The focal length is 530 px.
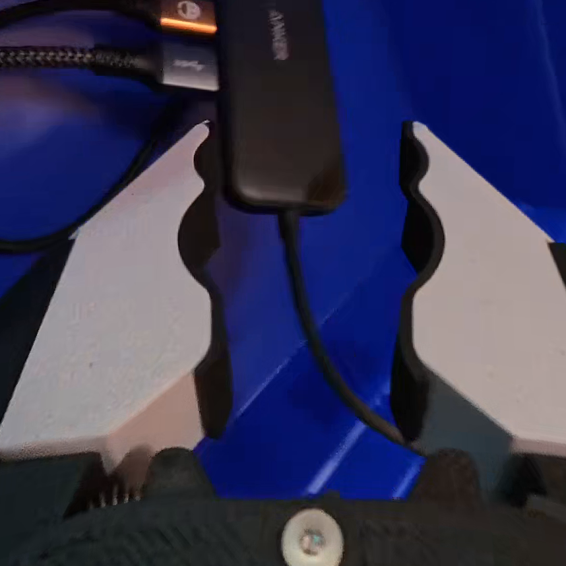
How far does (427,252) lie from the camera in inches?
3.92

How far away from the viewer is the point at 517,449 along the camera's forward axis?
66 millimetres

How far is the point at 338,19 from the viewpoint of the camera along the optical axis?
22.9 centimetres

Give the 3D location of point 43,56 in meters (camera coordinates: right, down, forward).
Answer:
(-0.069, -0.066, 0.148)

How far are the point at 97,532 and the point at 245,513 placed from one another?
14 millimetres

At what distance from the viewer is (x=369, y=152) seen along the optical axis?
26.2 centimetres

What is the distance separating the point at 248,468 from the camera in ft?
0.739

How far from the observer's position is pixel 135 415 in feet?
0.230

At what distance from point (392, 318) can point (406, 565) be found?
0.200m

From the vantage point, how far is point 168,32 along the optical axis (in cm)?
14.9

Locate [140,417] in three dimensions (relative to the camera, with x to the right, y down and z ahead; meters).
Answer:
(-0.017, 0.015, 0.070)

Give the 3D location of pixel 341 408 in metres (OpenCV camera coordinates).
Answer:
(0.025, 0.047, 0.229)

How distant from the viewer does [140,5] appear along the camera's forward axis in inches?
5.89

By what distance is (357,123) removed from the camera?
25.2 cm
